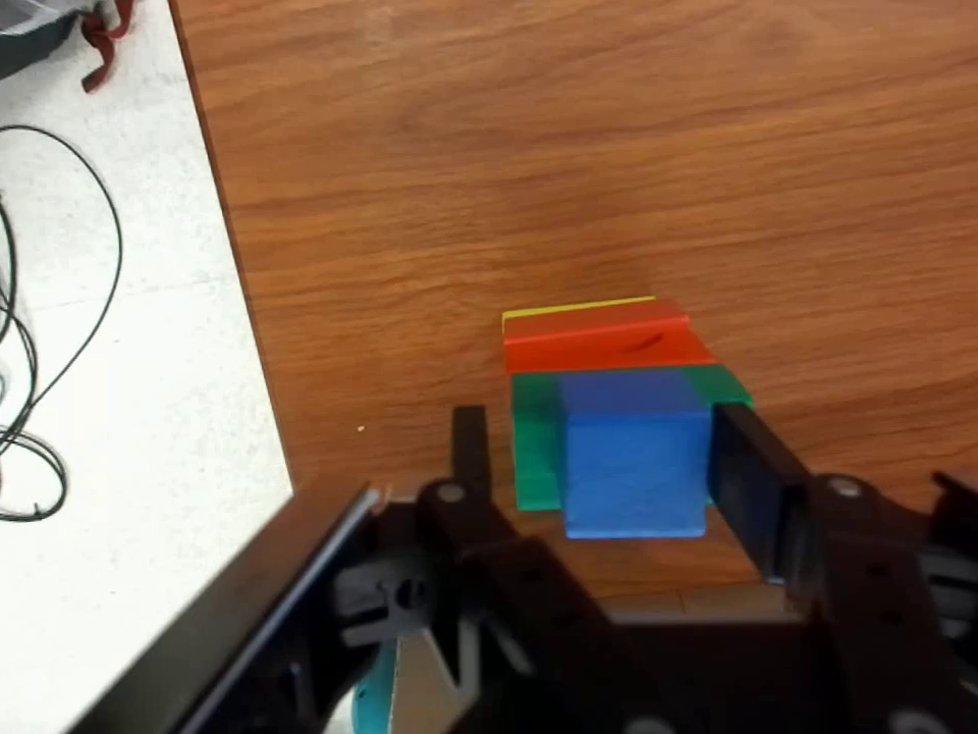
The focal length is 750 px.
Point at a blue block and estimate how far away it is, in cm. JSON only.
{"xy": [638, 416], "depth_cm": 16.5}
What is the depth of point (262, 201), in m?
0.30
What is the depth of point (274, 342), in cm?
31.4
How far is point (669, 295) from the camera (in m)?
0.30
